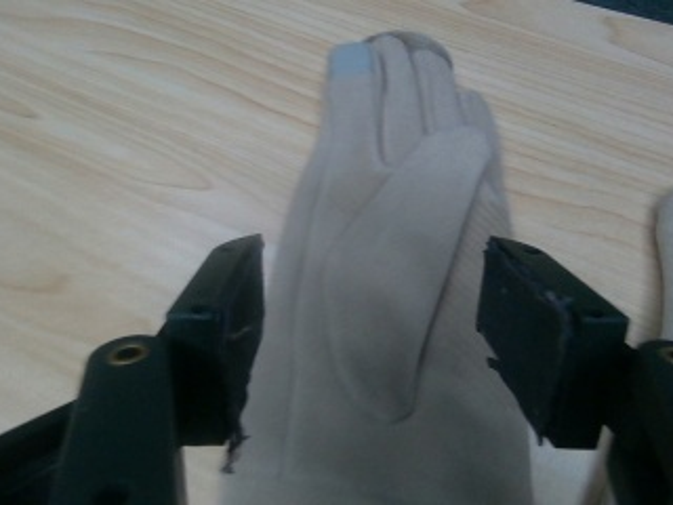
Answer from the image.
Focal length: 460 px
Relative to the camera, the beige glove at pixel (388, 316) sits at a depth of 15 cm.
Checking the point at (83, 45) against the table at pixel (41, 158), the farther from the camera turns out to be the point at (83, 45).
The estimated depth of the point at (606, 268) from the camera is 17 cm.
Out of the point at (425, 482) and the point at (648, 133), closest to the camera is the point at (425, 482).
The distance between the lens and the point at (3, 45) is 24 cm.
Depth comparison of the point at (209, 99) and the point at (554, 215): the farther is the point at (209, 99).
